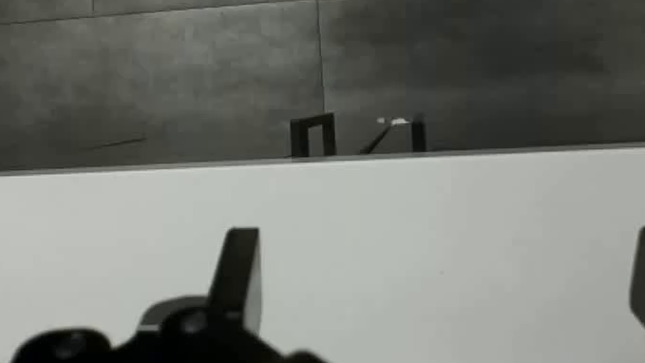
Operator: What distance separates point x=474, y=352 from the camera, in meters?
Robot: Approx. 0.495 m.
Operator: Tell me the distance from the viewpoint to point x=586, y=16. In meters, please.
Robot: Approx. 1.283 m.
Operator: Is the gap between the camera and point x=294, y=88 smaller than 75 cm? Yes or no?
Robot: No.
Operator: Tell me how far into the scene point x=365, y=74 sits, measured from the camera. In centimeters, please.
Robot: Approx. 136.4 cm.
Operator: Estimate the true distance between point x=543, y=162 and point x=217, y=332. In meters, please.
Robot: Approx. 0.398 m.
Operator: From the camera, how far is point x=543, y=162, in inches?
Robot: Approx. 18.6 in.
